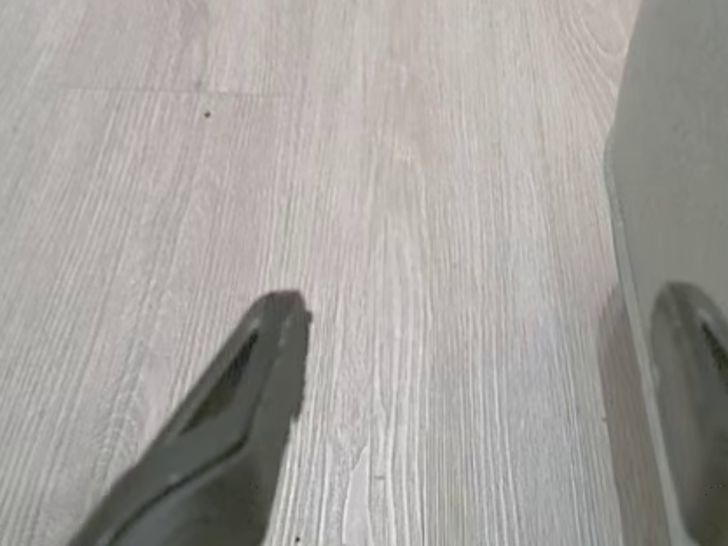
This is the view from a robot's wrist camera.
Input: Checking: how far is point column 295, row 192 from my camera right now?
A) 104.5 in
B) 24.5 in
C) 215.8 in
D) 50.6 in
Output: B) 24.5 in
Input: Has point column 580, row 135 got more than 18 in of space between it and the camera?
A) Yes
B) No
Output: A) Yes
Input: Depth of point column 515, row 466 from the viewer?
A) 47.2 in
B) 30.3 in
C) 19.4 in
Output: C) 19.4 in
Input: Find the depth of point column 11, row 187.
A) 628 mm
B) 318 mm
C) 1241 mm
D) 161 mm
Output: A) 628 mm
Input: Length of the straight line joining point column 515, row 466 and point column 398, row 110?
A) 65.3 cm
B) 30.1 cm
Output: B) 30.1 cm
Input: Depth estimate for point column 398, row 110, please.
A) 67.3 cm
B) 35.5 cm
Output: A) 67.3 cm
